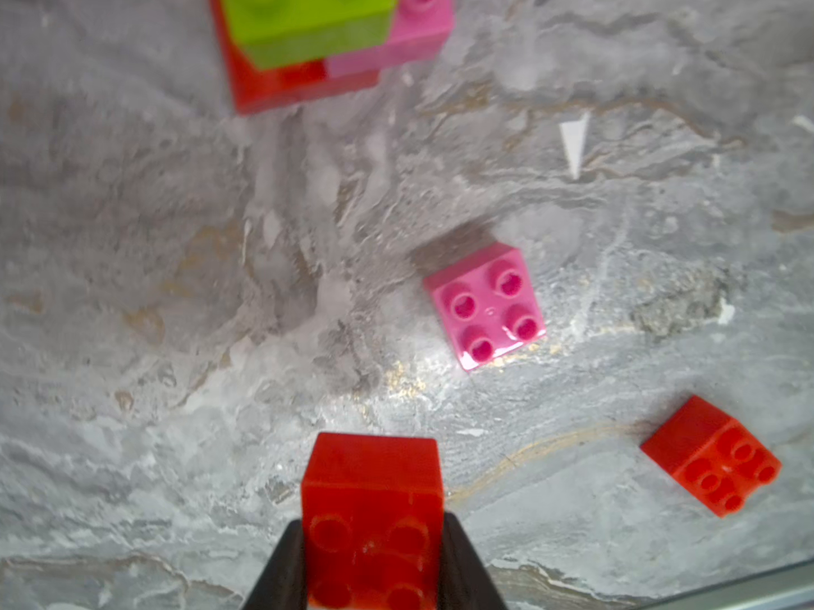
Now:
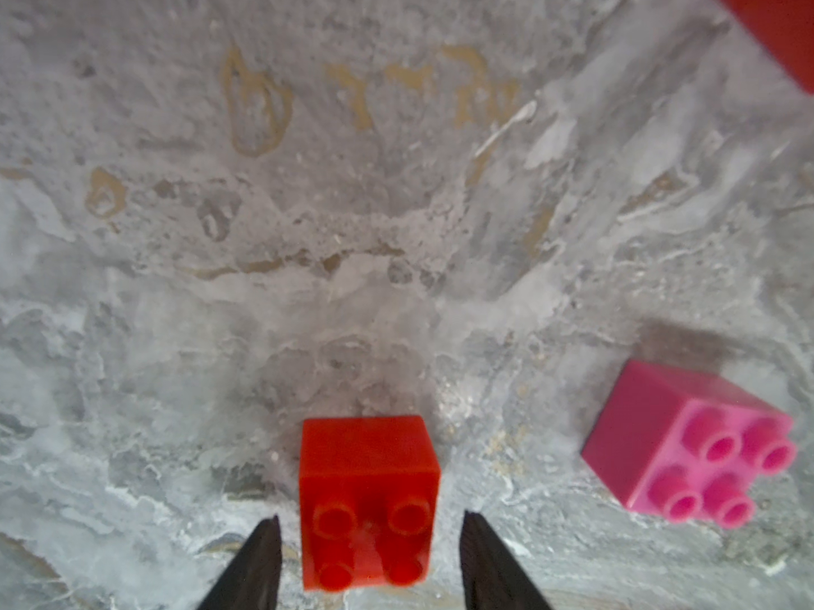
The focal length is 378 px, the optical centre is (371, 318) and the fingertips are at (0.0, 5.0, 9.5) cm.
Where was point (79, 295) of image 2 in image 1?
[144, 447]
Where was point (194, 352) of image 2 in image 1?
[203, 440]
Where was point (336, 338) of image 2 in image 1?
[257, 389]
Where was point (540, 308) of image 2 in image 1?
[342, 297]
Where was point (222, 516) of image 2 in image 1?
[281, 515]
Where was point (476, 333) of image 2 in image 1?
[321, 335]
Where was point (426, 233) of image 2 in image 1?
[253, 312]
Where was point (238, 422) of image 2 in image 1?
[248, 460]
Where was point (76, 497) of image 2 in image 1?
[209, 544]
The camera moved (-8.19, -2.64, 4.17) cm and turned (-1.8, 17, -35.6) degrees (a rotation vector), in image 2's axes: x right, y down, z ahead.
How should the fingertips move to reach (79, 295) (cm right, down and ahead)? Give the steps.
Same point in image 1: (144, 447)
Lens distortion: small
Without the rotation = (144, 447) rotated by (1.8, -17, 35.6) degrees = (-85, 229)
Shift in x = -85 - 79 = -164 px
Pixels from centre = -85 - 371 = -456 px
Depth = (focal length · move right - pixels from centre · move ahead) / shift = (378 · (-8.19) - (-456) · 4.17) / (-164) = (-3095.82 - (-1901.52)) / (-164) = -1194.3 / (-164) = 7.3 cm
Right of the camera = (x - centre x) · depth / focal length = (79 - 371) · 7.3 / 378 = -5.6 cm
Down from the camera = (y - centre y) · depth / focal length = (295 - 318) · 7.3 / 378 = -0.4 cm
From the fingertips = (right, down, depth) - fingertips = (-5.6, -0.4, 7.3) - (0.0, 5.0, 9.5) = (-5.6, -5.4, -2.2) cm
Between the fingers? no
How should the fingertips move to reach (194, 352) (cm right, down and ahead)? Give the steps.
Same point in image 1: (203, 440)
Lens distortion: small
Without the rotation = (203, 440) rotated by (1.8, -17, 35.6) degrees = (1, 268)
Shift in x = 1 - 194 = -193 px
Pixels from centre = 1 - 371 = -370 px
Depth = (focal length · move right - pixels from centre · move ahead) / shift = (378 · (-8.19) - (-370) · 4.17) / (-193) = (-3095.82 - (-1542.9)) / (-193) = -1552.92 / (-193) = 8.0 cm
Right of the camera = (x - centre x) · depth / focal length = (194 - 371) · 8.0 / 378 = -3.7 cm
Down from the camera = (y - centre y) · depth / focal length = (352 - 318) · 8.0 / 378 = 0.7 cm
From the fingertips = (right, down, depth) - fingertips = (-3.7, 0.7, 8.0) - (0.0, 5.0, 9.5) = (-3.7, -4.3, -1.5) cm
Between the fingers? no
